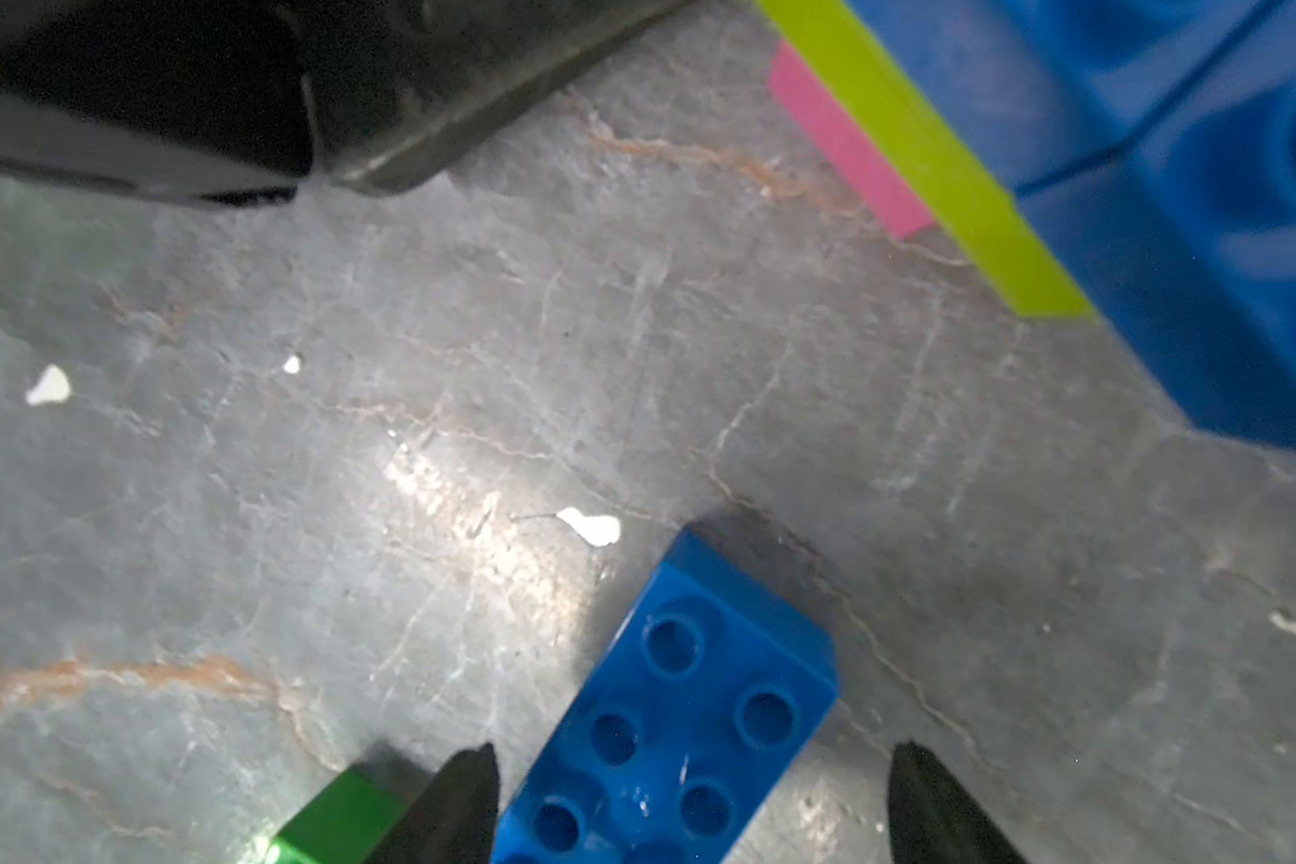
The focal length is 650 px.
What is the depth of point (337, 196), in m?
0.120
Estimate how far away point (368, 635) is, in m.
0.125
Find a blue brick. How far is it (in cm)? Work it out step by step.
Location: (704, 699)
Opposite edges: (564, 716), (737, 837)
Apparent size = √((737 − 564)² + (837 − 716)²) = 211 px
True size ≈ 3.0 cm
Distance from the camera = focal length × true size / apparent size = 650 × 3.0 / 211 = 9.2 cm
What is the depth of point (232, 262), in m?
0.124
